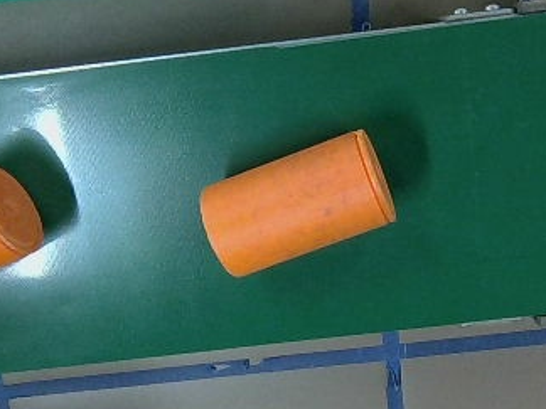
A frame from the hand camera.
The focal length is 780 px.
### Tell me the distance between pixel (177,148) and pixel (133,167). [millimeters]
24 mm

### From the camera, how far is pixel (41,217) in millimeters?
401 mm

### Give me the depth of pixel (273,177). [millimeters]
359 mm

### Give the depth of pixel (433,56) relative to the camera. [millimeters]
364 mm

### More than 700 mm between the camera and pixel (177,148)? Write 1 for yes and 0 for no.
0

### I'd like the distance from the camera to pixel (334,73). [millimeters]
371 mm

